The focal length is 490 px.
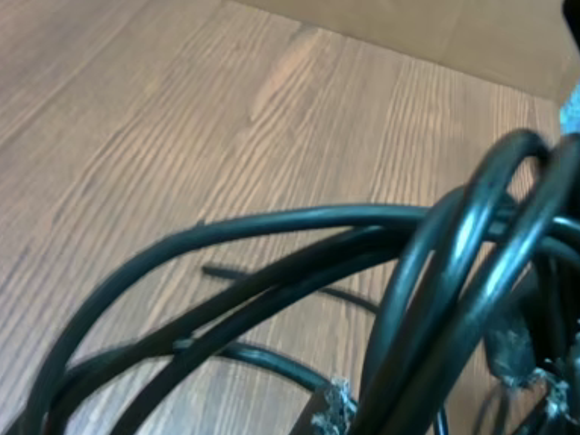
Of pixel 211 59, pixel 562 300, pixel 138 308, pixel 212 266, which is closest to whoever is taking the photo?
pixel 562 300

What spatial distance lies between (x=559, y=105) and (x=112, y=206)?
66.6 centimetres

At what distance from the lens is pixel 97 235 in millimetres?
483

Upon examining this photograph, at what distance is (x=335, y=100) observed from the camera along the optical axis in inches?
26.07

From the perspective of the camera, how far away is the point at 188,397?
0.393 meters

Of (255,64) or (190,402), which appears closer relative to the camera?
(190,402)

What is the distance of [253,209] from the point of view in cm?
52.4

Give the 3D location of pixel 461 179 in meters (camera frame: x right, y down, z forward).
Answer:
(0.214, -0.048, 0.594)

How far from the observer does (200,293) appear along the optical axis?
455 mm

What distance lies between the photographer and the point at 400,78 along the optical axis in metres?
0.720

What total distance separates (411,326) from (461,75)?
0.761m

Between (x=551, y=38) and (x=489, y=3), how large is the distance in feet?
0.351

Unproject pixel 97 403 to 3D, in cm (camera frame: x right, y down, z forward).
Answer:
(-14.1, 13.9, 38.6)

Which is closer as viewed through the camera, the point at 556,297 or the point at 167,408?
the point at 556,297

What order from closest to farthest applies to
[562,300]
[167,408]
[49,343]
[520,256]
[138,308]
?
[520,256] < [562,300] < [167,408] < [49,343] < [138,308]

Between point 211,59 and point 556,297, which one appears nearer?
point 556,297

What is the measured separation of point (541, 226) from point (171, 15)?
74.6 centimetres

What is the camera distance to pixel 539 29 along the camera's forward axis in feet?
2.207

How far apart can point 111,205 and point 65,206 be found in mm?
39

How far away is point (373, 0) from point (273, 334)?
52.7 centimetres

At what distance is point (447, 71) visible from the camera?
0.751 m

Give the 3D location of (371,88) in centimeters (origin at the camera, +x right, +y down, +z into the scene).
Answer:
(11.7, -18.1, 69.2)

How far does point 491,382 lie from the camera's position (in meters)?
0.423
